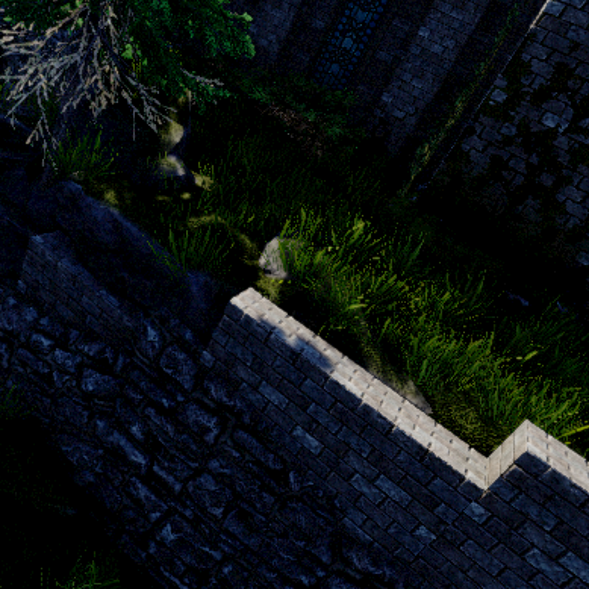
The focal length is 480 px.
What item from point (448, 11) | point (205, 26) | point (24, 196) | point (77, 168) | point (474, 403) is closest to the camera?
point (205, 26)

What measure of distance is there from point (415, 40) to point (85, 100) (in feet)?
23.5

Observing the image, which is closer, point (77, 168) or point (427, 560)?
point (427, 560)

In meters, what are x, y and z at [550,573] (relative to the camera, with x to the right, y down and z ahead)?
(2.21, 2.43, 4.82)

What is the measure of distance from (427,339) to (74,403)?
453cm

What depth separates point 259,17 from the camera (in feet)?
37.5

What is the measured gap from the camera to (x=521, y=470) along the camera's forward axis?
4.62 metres

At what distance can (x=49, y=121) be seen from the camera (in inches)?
315

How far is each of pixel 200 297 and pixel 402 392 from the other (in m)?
2.56

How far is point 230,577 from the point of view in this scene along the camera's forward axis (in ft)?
20.0

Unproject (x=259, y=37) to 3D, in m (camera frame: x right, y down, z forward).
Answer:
(-0.90, -6.48, 11.58)

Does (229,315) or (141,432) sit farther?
(141,432)

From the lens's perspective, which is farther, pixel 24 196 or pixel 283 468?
pixel 24 196

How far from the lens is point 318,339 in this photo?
552cm

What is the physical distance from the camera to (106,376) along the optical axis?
241 inches

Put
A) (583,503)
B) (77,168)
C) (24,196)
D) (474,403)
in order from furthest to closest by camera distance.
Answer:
1. (24,196)
2. (77,168)
3. (474,403)
4. (583,503)

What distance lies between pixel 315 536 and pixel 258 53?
35.1ft

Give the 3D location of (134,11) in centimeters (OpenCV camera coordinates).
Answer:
(-226, -398, 626)

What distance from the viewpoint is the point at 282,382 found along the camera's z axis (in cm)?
534

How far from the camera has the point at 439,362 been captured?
19.4 ft

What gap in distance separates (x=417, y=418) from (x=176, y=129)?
5.58 m

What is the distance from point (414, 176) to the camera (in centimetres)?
1027

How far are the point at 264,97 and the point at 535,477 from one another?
6.94m
